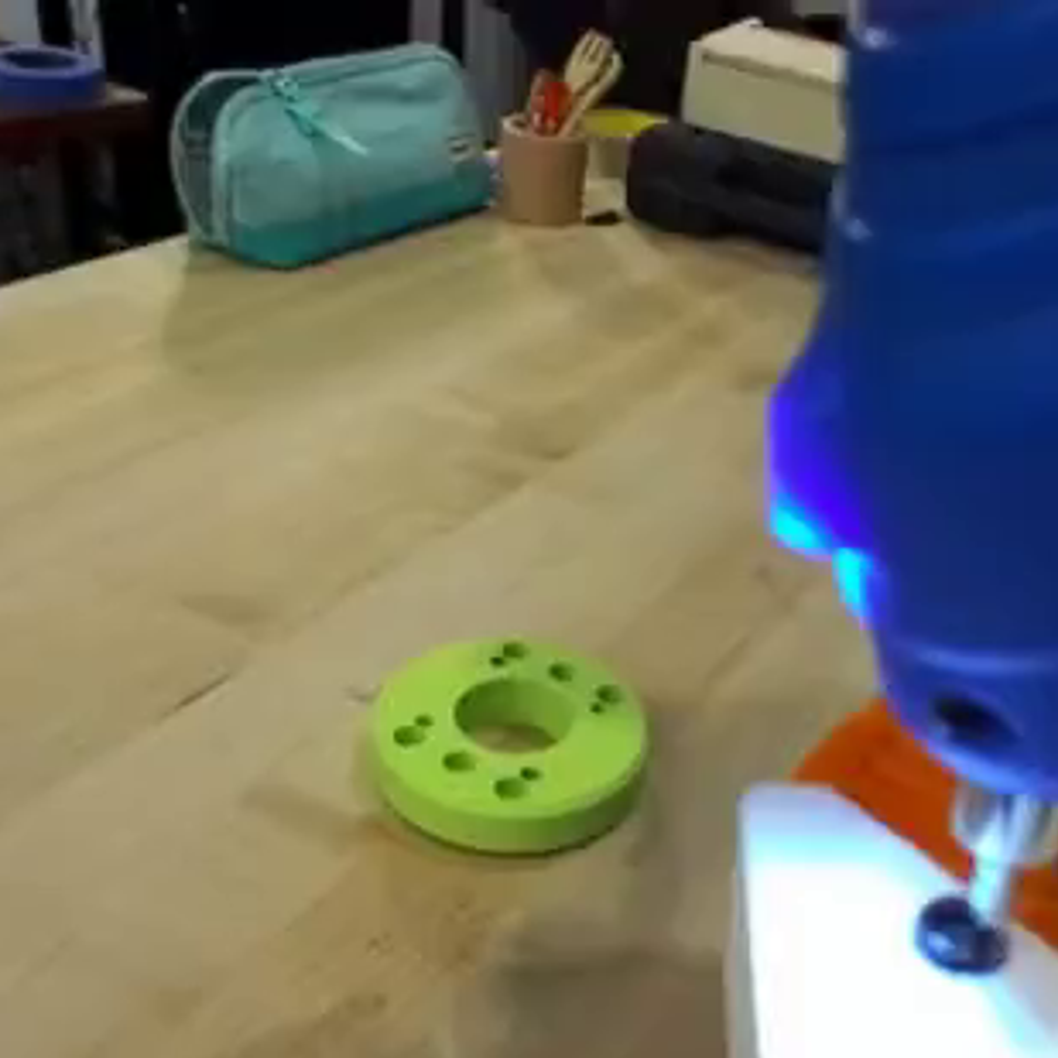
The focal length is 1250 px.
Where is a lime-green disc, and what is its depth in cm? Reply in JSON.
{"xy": [508, 731], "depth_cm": 42.3}
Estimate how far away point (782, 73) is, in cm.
87.4
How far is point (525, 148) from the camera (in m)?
0.84
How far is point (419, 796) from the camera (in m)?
0.38
